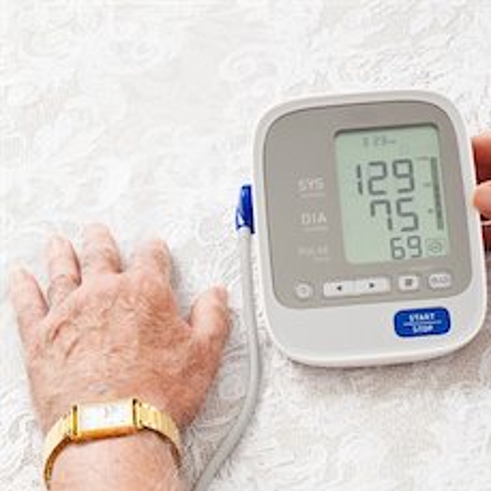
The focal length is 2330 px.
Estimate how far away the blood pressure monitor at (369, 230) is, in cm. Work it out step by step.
Edge pixels: (364, 94), (364, 367)
Actual size ≈ 14.8 cm
Size in the image = 367 - 94 = 273 px
Distance = focal length × actual size / size in the image = 2330 × 14.8 / 273 = 126.3 cm
